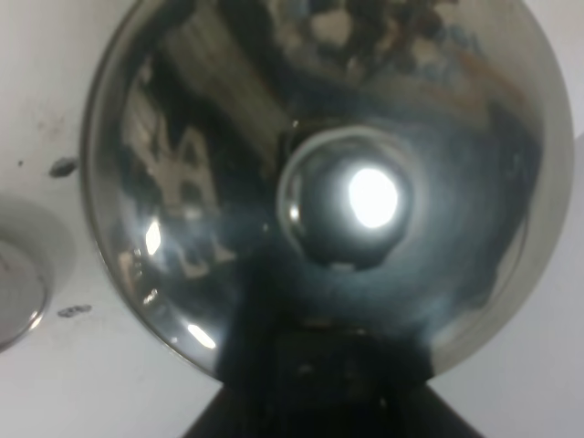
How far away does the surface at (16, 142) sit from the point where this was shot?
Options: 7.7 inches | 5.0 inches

7.7 inches

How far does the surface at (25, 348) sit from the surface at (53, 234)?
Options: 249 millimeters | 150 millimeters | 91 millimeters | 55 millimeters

91 millimeters

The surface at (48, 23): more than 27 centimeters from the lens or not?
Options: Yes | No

No

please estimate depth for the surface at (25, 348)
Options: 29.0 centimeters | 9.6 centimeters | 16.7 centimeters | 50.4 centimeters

29.0 centimeters

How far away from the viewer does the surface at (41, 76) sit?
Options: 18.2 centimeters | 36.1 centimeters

18.2 centimeters

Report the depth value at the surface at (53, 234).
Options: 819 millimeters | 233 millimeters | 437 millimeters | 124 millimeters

233 millimeters

